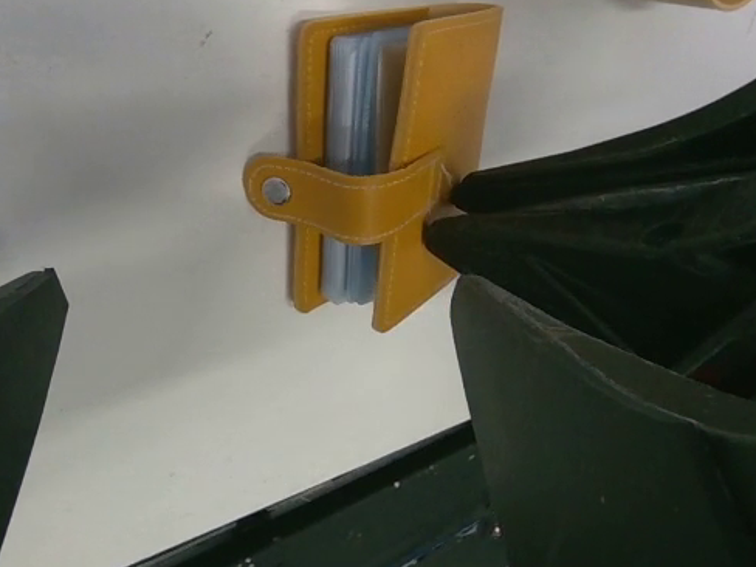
Which way should the gripper move sideways to get away from the card holder @ column 374, row 209, left or right?
A: right B: left
B: left
Does 0.1 m of forward motion undershoot the card holder @ column 374, row 209, in terms of where the gripper's fingertips end up?
A: No B: Yes
A: No
